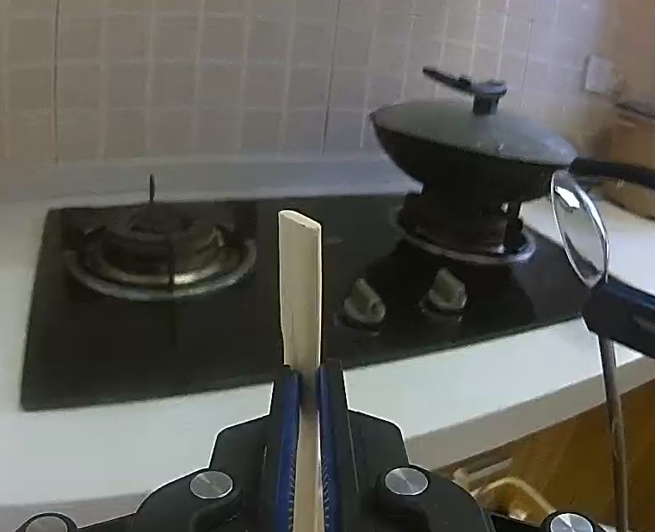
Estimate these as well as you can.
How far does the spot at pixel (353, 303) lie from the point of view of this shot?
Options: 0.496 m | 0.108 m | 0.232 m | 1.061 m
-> 0.496 m
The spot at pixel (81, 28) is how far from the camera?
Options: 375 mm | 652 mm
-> 652 mm
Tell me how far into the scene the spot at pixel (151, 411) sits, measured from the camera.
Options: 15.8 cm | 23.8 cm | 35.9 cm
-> 35.9 cm
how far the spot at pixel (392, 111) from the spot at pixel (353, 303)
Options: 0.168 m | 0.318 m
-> 0.318 m
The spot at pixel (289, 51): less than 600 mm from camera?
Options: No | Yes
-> No
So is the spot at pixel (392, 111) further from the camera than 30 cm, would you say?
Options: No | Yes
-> Yes
